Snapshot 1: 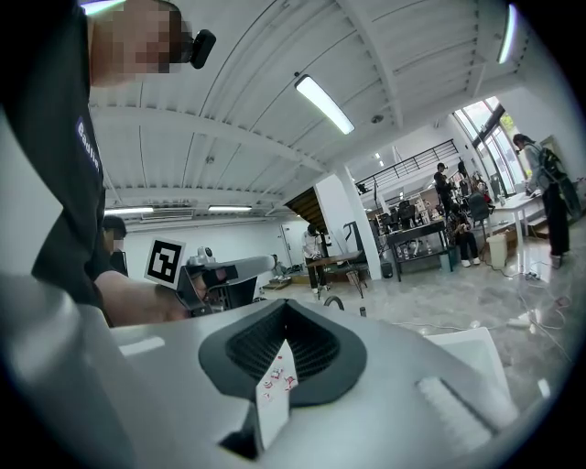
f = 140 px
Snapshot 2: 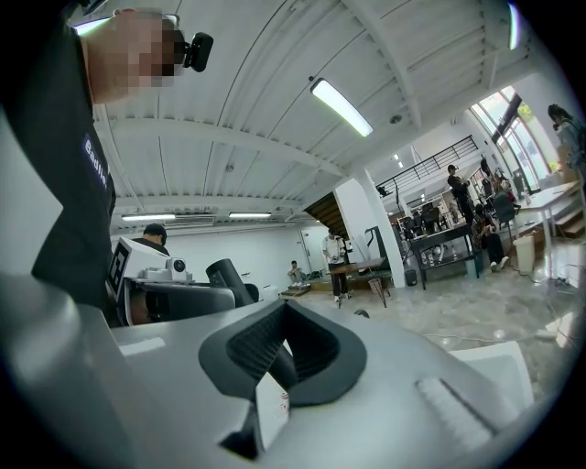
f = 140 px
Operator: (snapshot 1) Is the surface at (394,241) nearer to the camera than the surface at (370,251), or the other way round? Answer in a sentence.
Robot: Depth-wise, of the surface at (370,251) and the surface at (394,241), the nearer is the surface at (394,241).
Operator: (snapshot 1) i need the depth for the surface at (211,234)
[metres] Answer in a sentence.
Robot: The distance between the lens and the surface at (211,234) is 4.07 meters.
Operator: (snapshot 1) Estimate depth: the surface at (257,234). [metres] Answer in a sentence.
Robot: The surface at (257,234) lies at roughly 5.01 meters from the camera.
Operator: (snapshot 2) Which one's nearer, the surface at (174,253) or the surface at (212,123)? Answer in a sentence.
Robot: Comparing how far the surface at (174,253) and the surface at (212,123) are from the camera, the nearer is the surface at (212,123).
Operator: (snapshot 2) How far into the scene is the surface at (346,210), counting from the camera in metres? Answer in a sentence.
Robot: From the lens, the surface at (346,210) is about 3.40 meters away.
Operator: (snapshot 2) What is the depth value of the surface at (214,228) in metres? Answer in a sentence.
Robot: The surface at (214,228) sits 3.95 meters from the camera.
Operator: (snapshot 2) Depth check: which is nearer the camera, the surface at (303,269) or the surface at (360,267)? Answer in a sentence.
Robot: Comparing how far the surface at (303,269) and the surface at (360,267) are from the camera, the nearer is the surface at (360,267).
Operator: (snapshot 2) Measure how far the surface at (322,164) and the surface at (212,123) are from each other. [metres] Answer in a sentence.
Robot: The surface at (322,164) and the surface at (212,123) are 2.05 meters apart.
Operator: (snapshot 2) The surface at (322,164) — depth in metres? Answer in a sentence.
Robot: From the lens, the surface at (322,164) is about 2.59 meters away.
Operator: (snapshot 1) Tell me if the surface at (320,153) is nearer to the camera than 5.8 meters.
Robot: Yep
